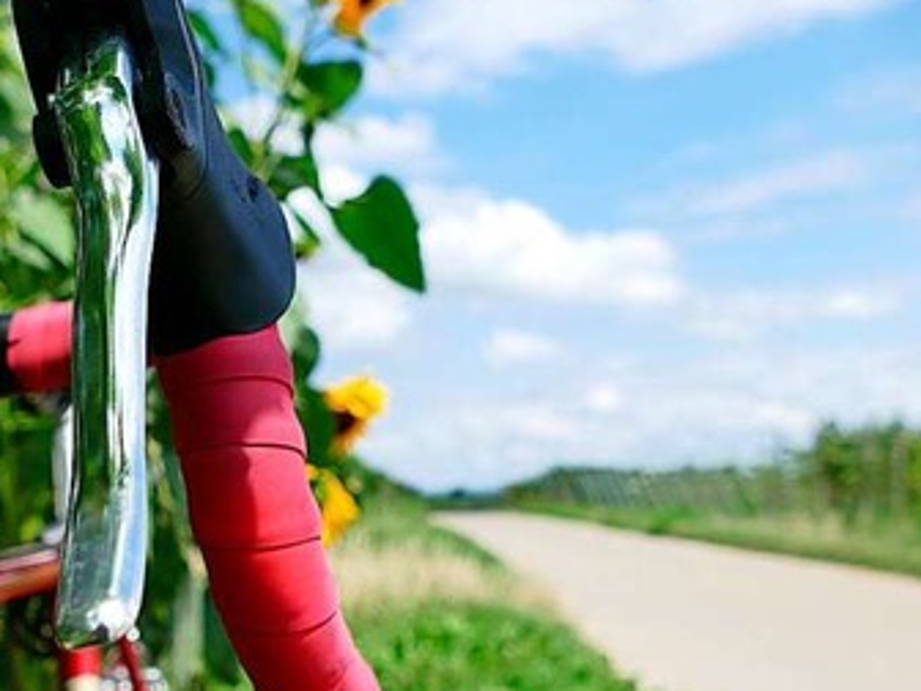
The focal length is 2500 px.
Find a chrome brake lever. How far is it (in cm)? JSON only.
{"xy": [108, 346], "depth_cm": 56.6}
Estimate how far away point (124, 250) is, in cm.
57.1
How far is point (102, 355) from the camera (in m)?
0.57
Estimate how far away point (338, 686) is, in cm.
69.2
